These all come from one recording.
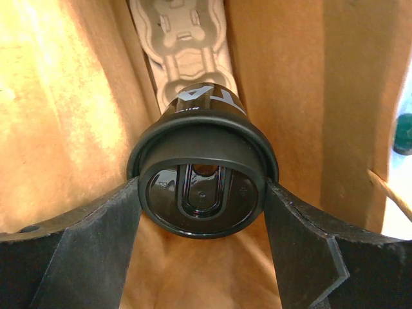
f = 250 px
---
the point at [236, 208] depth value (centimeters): 14.3
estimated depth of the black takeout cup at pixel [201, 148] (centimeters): 12.1
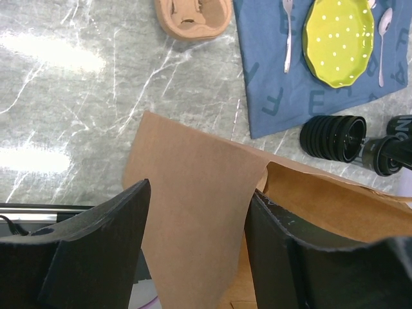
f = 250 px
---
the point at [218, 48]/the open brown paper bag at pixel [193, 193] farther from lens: point at [218, 48]
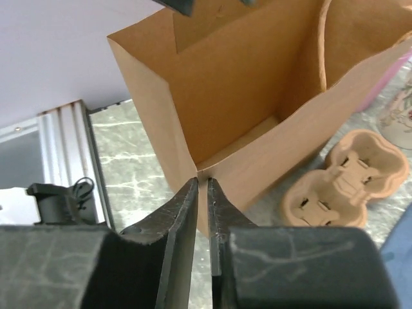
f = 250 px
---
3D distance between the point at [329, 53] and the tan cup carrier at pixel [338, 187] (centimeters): 18.8
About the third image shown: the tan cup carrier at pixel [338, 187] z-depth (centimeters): 37.1
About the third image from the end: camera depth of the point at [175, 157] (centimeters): 11.9
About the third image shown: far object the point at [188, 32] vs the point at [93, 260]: point at [188, 32]
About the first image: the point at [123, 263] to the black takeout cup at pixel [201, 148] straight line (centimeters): 6.5
